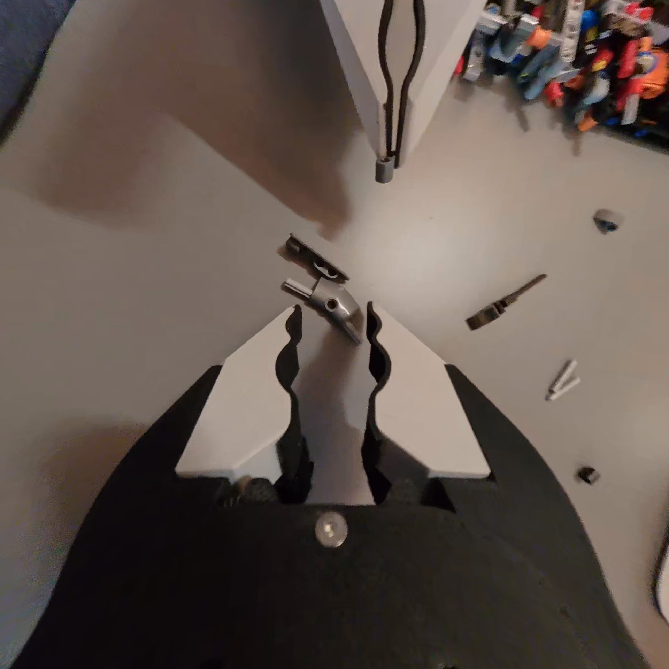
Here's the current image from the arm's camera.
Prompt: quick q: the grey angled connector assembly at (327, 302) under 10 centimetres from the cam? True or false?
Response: false

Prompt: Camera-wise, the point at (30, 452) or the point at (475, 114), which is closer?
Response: the point at (30, 452)

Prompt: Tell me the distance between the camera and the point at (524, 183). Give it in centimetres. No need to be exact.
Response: approximately 18 centimetres

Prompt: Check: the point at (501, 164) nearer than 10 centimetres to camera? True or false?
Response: false

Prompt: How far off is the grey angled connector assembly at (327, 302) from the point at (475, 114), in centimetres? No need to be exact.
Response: approximately 15 centimetres

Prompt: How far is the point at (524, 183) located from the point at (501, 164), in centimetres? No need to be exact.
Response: approximately 2 centimetres

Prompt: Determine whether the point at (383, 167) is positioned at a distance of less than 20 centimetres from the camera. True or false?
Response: true

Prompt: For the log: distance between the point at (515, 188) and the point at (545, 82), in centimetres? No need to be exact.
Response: approximately 6 centimetres

